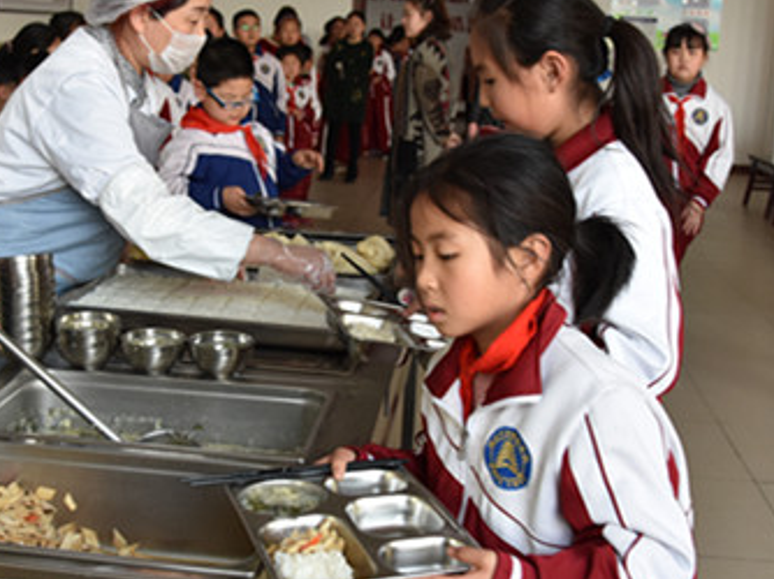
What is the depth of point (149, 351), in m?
1.621
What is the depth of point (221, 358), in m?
1.620
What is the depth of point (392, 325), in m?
1.783
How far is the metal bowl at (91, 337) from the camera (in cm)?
162.8
